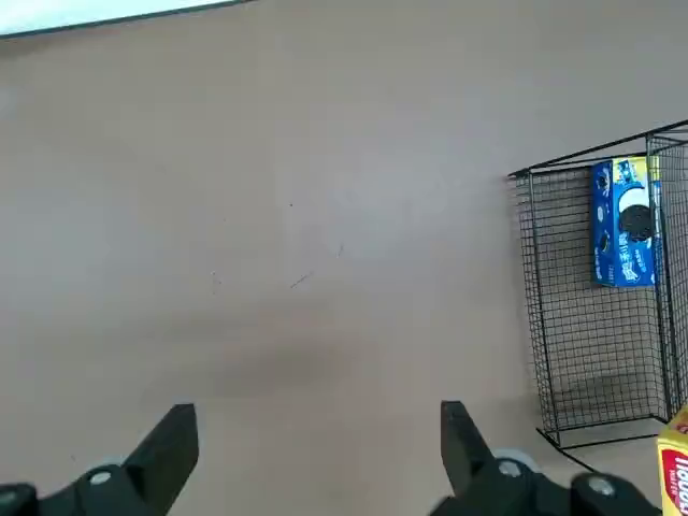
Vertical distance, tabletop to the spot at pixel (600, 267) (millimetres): 33
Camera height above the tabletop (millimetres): 619
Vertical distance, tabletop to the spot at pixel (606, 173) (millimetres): 49
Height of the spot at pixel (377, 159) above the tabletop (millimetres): 0
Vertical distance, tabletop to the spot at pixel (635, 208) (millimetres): 66
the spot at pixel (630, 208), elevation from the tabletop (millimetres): 66
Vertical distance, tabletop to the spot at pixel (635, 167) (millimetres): 67
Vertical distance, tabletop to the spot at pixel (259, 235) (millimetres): 0
